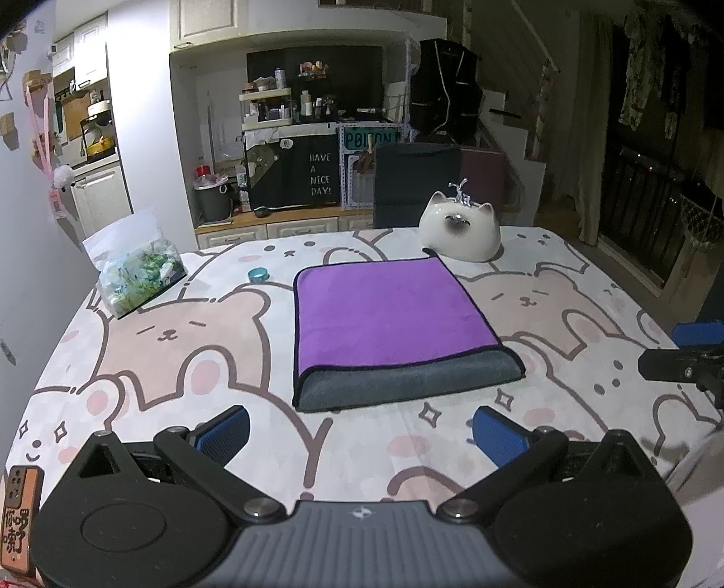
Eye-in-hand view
Input: What depth does the camera see the spot at pixel (438, 412) at, in millimetres? Tell me briefly.
Output: Roughly 388 mm.
Input: What depth does the camera see the spot at pixel (422, 253) at, in millimetres? Tell me briefly.
Output: Roughly 684 mm.
Input: What depth does the camera see the spot at pixel (184, 421) at, in millimetres? Tell me briefly.
Output: Roughly 366 mm.
Input: What depth does the camera see the spot at pixel (535, 165) at, in millimetres? Tell me briefly.
Output: Roughly 2128 mm.
Input: What depth does the camera see the spot at pixel (264, 466) at, in millimetres? Tell me briefly.
Output: Roughly 331 mm.
Input: What depth does the camera see the spot at pixel (387, 72) at, in millimetres? Tell me briefly.
Output: Roughly 1904 mm.
Input: Now find how far the spot at pixel (264, 466) is from the spot at pixel (240, 161). I need it in millimetres. Tell me briefly.
Output: Estimated: 2468 mm.
